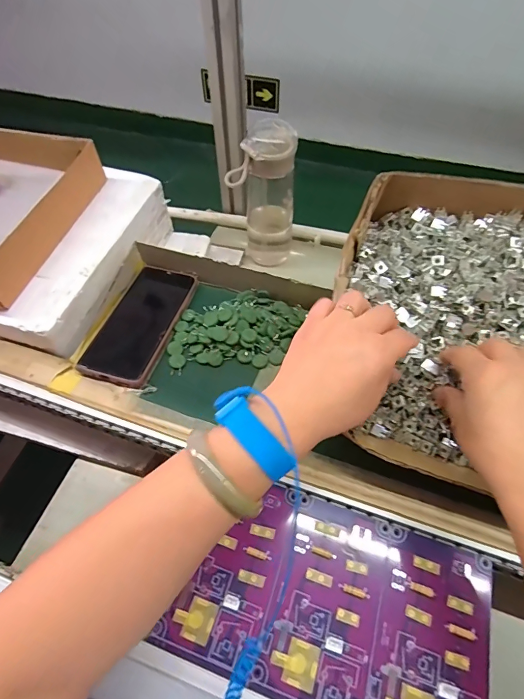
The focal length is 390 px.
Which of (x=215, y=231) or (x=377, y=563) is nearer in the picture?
(x=377, y=563)

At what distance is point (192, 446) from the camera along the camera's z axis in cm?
25.8

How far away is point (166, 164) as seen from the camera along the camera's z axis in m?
2.257

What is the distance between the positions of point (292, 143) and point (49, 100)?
2.242m

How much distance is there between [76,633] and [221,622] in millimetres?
137

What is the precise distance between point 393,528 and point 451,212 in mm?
319

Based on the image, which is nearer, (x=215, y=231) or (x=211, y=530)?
(x=211, y=530)

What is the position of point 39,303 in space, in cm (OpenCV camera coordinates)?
(-25.4, -5.3, 44.9)

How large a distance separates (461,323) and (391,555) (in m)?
0.220

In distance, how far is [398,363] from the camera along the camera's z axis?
371 mm

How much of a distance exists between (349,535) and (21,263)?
0.446m

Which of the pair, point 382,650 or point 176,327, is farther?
point 176,327

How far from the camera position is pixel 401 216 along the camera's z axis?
42.0 cm

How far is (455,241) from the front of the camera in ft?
1.283

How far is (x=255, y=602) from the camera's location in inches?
12.54

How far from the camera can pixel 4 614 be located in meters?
0.206

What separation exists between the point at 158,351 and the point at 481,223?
365 mm

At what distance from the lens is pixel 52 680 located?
0.672 feet

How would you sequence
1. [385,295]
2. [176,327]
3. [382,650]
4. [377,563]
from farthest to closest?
[176,327] > [385,295] > [377,563] > [382,650]

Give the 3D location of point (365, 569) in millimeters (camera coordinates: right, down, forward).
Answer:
(87, 185, 331)

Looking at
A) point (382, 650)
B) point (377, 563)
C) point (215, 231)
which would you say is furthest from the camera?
point (215, 231)

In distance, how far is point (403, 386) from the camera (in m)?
0.362

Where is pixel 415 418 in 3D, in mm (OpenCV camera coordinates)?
(141, 63, 360)
